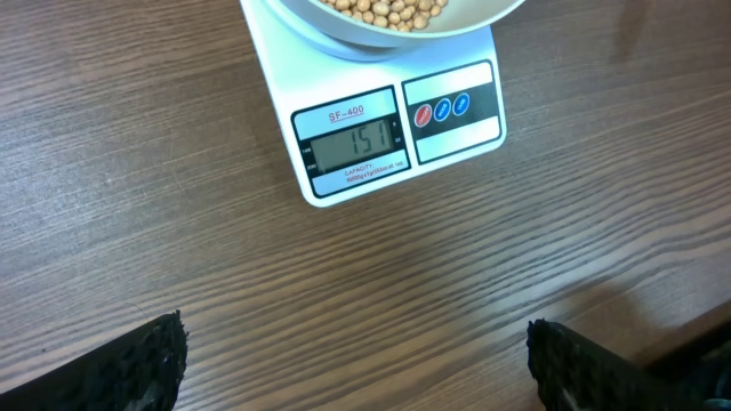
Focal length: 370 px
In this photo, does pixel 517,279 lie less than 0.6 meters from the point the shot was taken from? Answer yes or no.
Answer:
yes
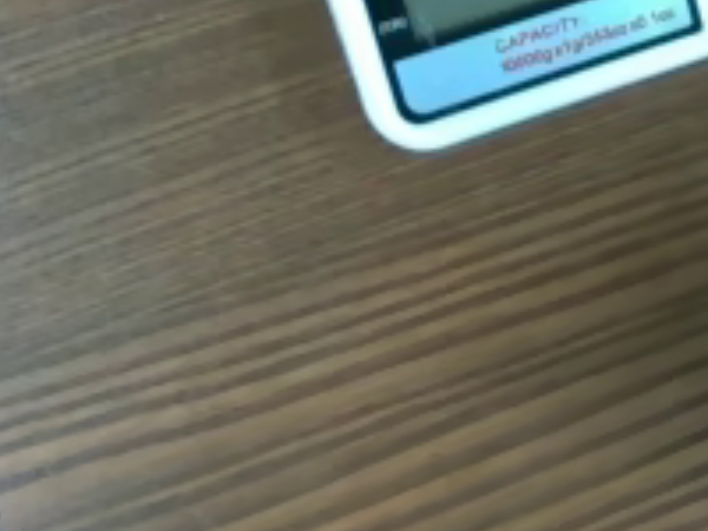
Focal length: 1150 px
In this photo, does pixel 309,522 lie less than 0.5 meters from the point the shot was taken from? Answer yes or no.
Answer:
yes
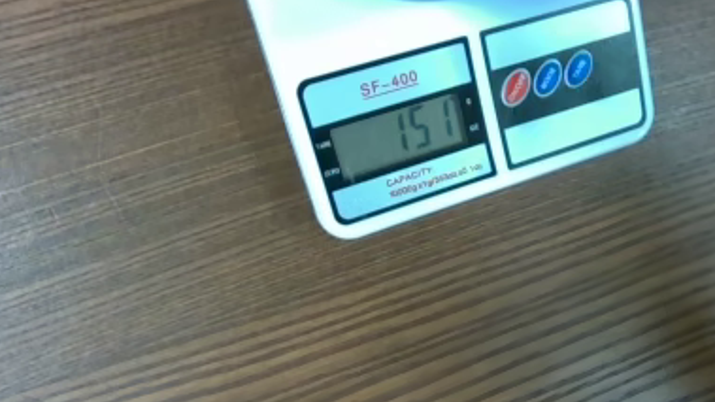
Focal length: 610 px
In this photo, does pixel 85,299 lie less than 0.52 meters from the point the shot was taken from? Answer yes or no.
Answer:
yes
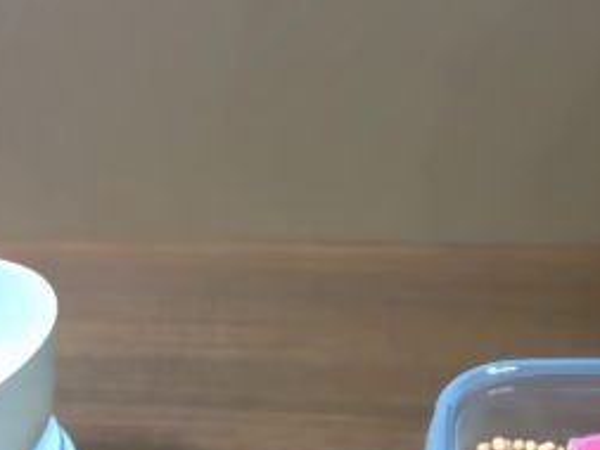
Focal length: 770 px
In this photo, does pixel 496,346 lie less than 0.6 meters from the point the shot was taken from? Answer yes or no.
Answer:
yes
